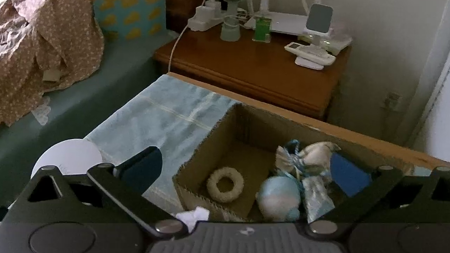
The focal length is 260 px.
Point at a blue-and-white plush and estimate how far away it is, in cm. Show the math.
Location: (279, 197)
Endpoints: (255, 196), (302, 196)
Size in pixels = 302 − 255 = 47 px
Real size ≈ 4.9 cm
Depth = focal length × real size / size in pixels = 260 × 4.9 / 47 = 27.1 cm
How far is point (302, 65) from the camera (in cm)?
66.2
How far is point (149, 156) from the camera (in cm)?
11.4
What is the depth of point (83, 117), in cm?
56.5
